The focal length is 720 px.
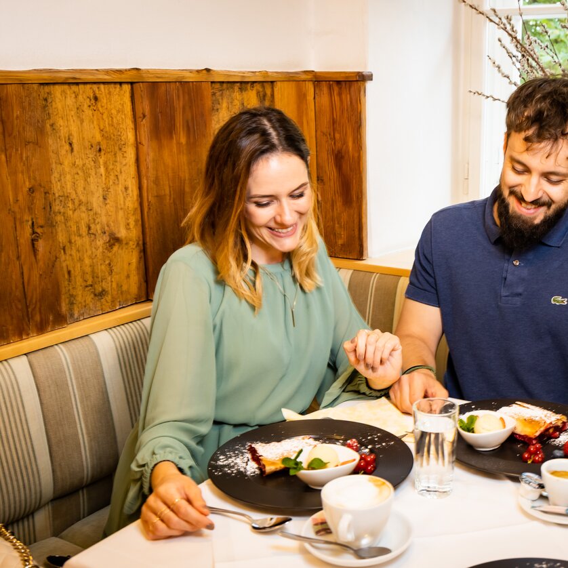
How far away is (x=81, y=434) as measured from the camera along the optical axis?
174 cm

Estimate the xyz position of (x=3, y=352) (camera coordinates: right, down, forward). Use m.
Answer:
(-0.63, 0.15, 1.62)

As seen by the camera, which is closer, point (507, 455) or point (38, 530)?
point (507, 455)

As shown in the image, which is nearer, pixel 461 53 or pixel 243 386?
pixel 243 386

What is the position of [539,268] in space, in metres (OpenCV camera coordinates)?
(0.59, -0.04, 1.66)

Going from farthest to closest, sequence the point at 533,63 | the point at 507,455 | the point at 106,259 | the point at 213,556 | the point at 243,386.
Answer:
1. the point at 533,63
2. the point at 106,259
3. the point at 243,386
4. the point at 507,455
5. the point at 213,556

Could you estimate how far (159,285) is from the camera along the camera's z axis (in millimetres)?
1597

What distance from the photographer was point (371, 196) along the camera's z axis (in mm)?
2480

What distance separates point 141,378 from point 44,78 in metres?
0.78

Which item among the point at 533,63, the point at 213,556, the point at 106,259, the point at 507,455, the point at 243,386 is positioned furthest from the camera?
the point at 533,63

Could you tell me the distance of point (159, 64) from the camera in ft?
6.46

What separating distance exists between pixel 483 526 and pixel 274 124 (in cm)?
99

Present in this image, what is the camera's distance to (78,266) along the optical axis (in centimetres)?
185

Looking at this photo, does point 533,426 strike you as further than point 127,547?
Yes

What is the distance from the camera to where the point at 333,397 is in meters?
1.60

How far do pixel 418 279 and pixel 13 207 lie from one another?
3.28 feet

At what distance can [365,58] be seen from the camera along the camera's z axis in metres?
2.36

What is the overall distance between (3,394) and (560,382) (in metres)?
1.27

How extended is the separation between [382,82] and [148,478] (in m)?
1.65

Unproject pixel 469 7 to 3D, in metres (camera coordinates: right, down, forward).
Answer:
(0.68, -1.02, 2.66)

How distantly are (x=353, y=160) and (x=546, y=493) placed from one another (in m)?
1.58

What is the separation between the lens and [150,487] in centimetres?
130

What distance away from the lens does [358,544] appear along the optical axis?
928 mm
